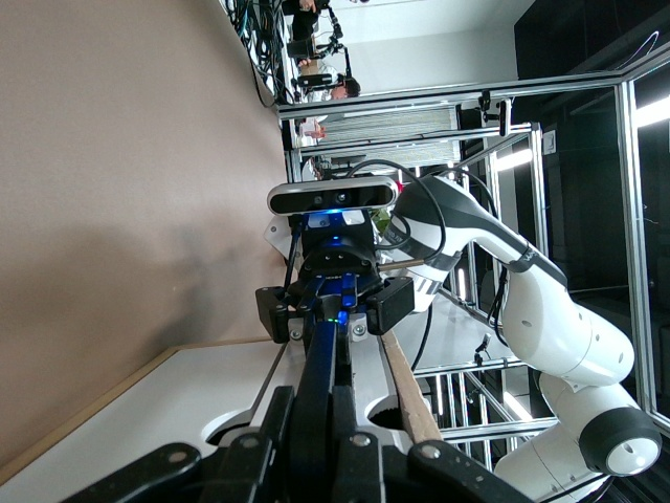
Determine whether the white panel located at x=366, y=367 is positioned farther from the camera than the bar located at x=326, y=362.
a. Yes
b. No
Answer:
a
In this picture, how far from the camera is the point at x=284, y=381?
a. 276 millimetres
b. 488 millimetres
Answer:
a
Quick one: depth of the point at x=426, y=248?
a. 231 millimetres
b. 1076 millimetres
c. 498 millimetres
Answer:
c
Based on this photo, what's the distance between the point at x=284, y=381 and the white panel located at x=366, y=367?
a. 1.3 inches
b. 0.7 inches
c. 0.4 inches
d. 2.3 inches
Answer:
d
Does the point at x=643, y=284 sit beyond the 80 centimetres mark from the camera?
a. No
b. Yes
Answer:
b
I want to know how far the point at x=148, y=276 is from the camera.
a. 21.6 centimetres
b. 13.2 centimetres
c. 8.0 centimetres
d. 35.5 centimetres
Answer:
d
